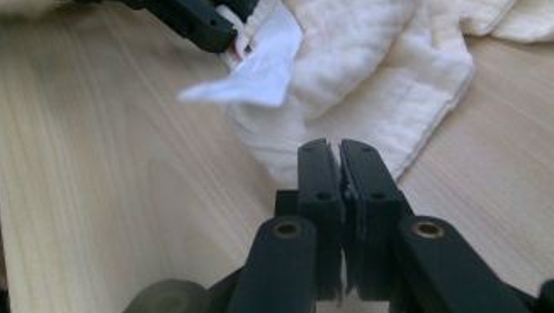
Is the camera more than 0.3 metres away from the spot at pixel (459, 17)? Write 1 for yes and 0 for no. 0
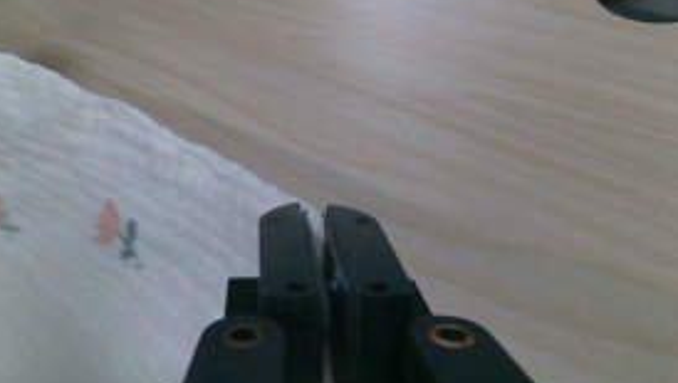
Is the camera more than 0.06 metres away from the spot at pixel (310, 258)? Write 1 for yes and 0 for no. 1
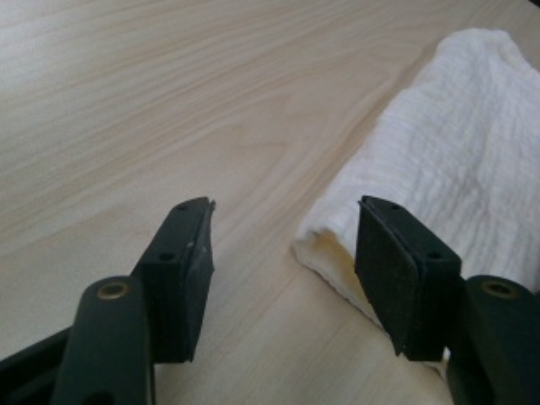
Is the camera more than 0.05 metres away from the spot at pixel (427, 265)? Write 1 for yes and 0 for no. 1
